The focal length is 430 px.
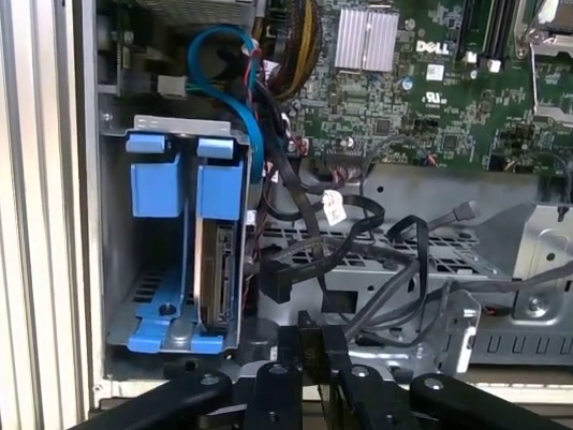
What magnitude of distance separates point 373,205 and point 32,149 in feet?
0.929

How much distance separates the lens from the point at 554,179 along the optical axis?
374 millimetres

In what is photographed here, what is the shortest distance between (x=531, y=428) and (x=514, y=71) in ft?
1.057

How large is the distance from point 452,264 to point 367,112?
132mm

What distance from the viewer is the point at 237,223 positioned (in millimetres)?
216

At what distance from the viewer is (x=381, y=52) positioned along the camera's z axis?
315 mm

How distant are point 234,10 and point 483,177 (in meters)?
0.271

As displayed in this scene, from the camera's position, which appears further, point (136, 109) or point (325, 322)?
point (325, 322)

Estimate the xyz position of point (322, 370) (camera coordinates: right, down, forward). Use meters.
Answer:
(0.011, 0.050, 0.136)

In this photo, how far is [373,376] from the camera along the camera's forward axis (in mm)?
111

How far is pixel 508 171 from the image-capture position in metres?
0.357

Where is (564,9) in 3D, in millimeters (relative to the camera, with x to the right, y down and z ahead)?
(213, -158, 326)

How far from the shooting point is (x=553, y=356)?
0.319m

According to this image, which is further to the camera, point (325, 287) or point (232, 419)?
point (325, 287)

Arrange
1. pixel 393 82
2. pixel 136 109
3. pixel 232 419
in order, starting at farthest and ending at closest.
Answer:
pixel 393 82
pixel 136 109
pixel 232 419

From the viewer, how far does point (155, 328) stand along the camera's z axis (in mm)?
230

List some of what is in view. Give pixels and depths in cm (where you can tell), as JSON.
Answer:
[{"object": "black plug", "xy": [278, 275]}, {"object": "motherboard", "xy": [401, 108], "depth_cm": 33.6}, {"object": "blue plastic guides", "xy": [221, 189], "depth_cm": 20.2}]

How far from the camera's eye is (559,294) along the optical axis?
1.000 feet
